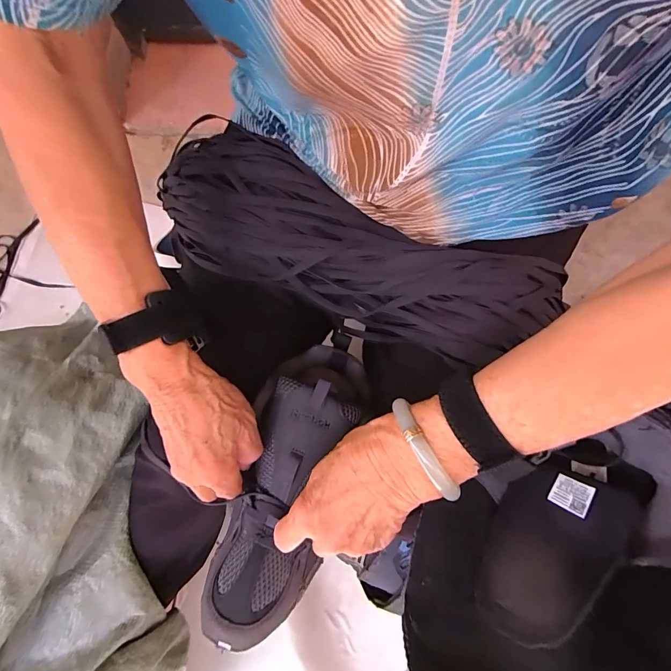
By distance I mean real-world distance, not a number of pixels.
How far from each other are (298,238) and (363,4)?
15.9cm

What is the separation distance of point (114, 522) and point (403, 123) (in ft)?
1.75

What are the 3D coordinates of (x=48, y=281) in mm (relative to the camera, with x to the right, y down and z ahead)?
(-544, -102, 714)

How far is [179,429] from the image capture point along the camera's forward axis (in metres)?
0.26

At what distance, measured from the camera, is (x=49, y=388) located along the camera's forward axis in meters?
0.49

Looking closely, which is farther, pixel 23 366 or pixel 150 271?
pixel 23 366

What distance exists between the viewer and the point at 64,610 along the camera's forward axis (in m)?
0.43

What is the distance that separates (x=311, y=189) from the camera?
31.1 centimetres

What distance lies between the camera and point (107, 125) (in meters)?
0.23

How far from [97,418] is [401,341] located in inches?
15.14

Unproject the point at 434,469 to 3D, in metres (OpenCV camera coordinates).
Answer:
(0.054, 0.074, 0.208)

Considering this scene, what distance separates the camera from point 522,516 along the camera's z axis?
30.1cm

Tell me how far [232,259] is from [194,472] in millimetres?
175

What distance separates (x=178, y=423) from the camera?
0.26 meters

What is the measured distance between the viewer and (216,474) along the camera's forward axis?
0.27 m

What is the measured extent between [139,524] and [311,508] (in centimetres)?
29.9

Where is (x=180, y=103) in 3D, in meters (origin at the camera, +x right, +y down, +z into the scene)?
(-0.311, -0.467, 0.758)

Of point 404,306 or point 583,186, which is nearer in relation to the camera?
point 583,186

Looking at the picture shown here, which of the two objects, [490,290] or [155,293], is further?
[490,290]

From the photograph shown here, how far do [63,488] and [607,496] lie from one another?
53.3cm

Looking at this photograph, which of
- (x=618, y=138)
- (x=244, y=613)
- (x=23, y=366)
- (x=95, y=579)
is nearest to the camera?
(x=618, y=138)

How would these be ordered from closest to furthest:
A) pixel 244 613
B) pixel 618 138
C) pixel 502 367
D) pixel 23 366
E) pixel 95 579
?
pixel 502 367
pixel 618 138
pixel 244 613
pixel 95 579
pixel 23 366

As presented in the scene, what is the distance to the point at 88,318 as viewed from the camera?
0.68m
